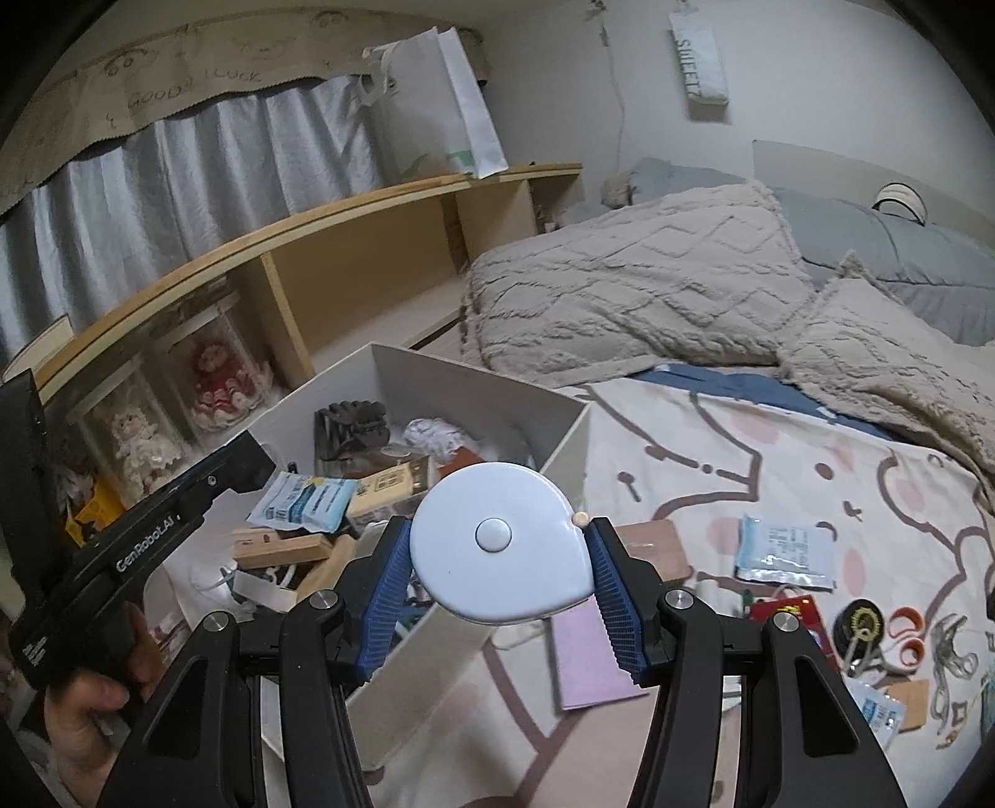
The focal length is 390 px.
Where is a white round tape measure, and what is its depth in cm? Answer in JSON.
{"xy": [497, 559], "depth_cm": 10.5}
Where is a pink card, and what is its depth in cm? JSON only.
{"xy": [591, 652], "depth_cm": 22.3}
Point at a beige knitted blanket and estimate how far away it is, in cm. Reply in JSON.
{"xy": [653, 291], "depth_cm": 52.7}
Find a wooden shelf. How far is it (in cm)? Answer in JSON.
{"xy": [349, 211], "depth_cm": 50.9}
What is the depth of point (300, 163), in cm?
64.5
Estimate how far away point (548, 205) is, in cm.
117.7
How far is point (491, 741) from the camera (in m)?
0.192
